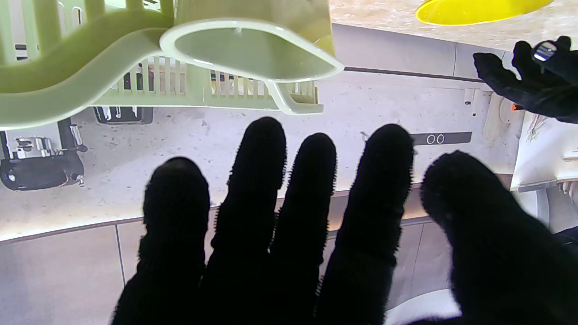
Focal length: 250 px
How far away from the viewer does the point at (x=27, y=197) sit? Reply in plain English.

Looking through the camera, the point at (x=27, y=197) is about 40.7 centimetres away.

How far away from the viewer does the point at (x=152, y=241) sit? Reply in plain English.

Looking through the camera, the point at (x=152, y=241) is about 6.6 centimetres away.

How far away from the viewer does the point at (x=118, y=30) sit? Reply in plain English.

Looking through the camera, the point at (x=118, y=30) is about 12.2 centimetres away.

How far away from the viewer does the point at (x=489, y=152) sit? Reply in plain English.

Looking through the camera, the point at (x=489, y=152) is about 96.1 centimetres away.

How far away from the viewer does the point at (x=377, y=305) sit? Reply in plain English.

Looking through the camera, the point at (x=377, y=305) is about 8.2 centimetres away.

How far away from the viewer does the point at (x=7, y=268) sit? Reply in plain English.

Looking through the camera, the point at (x=7, y=268) is about 42.1 centimetres away.

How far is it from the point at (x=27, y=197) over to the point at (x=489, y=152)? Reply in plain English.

Going straight from the point at (x=27, y=197) to the point at (x=489, y=152) covers 131.6 centimetres.

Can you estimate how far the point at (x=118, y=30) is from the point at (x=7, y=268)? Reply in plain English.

The actual distance between the point at (x=7, y=268) and the point at (x=118, y=30) is close to 57.9 centimetres.

